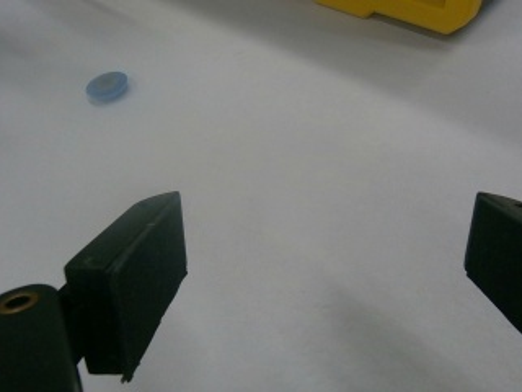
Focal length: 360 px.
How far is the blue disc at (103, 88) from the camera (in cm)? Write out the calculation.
Real size ≈ 2.8 cm
Endpoints: (87, 94), (126, 81)
Apparent size = √((126 − 87)² + (94 − 81)²) = 41 px
Depth = focal length × real size / apparent size = 360 × 2.8 / 41 = 24.6 cm
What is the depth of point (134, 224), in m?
0.079
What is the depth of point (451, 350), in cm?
13.7
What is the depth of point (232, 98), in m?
0.236
